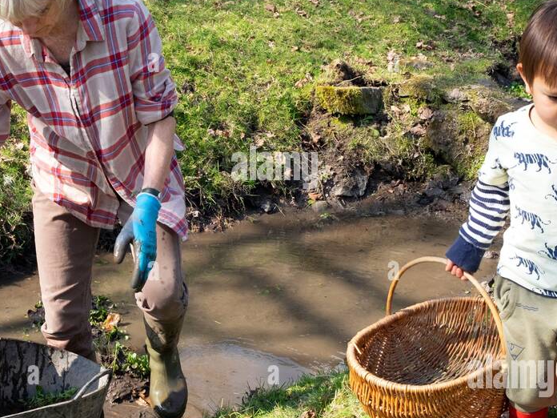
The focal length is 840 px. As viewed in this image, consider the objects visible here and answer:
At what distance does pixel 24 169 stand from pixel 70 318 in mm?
2582

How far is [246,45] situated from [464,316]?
4.68 metres

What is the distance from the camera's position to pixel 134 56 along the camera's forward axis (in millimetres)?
3143

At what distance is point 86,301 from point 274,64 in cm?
432

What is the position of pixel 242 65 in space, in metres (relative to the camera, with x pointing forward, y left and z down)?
(7.41, 0.32, -1.28)

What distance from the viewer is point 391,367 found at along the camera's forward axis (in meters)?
3.59

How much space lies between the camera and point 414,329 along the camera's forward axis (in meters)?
3.68

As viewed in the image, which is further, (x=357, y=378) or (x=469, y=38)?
(x=469, y=38)

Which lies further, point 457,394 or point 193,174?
point 193,174

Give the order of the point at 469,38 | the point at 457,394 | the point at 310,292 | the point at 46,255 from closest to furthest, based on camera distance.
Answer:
the point at 457,394 → the point at 46,255 → the point at 310,292 → the point at 469,38

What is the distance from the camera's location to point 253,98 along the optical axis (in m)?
6.94

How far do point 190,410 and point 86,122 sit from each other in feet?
5.65

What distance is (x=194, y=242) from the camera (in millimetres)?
5881

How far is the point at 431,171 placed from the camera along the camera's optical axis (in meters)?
6.63

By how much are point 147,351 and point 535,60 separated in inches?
99.5

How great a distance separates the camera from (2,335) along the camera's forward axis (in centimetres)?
489

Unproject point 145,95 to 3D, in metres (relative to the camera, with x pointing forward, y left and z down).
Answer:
(3.19, 0.51, -0.43)

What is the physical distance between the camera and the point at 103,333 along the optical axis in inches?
187

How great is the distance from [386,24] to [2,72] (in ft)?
19.9

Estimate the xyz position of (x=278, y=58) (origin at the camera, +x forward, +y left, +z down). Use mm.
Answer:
(7591, -4, -1365)

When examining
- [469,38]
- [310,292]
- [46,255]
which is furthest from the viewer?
[469,38]

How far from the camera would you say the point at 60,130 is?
3.25m

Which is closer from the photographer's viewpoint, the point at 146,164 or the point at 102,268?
the point at 146,164
